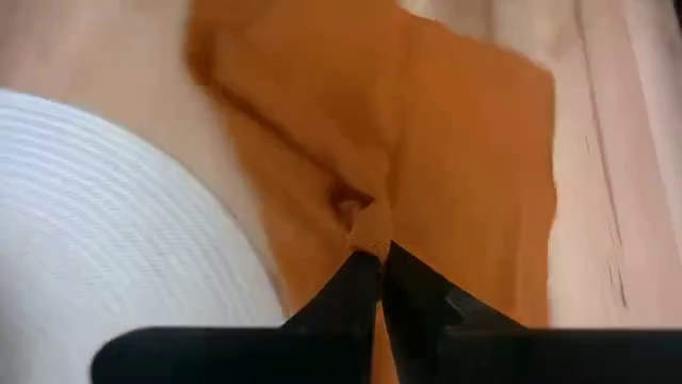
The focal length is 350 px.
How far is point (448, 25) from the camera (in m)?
0.247
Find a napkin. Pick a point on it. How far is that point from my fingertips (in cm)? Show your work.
Where the fingertips would meet: at (376, 253), depth ≈ 10.9 cm
Napkin: at (448, 140), depth ≈ 21.3 cm
Forward = object depth − fingertip depth = 21.3 − 10.9 = 10.4 cm
Right of the fingertips ≈ 5.4 cm
Down from the fingertips ≈ -5.2 cm
Straight-line distance = √(forward² + right² + down²) = √(10.4² + 5.4² + (-5.2)²) = 12.8 cm
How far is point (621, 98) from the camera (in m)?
0.255
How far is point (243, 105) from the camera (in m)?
0.202
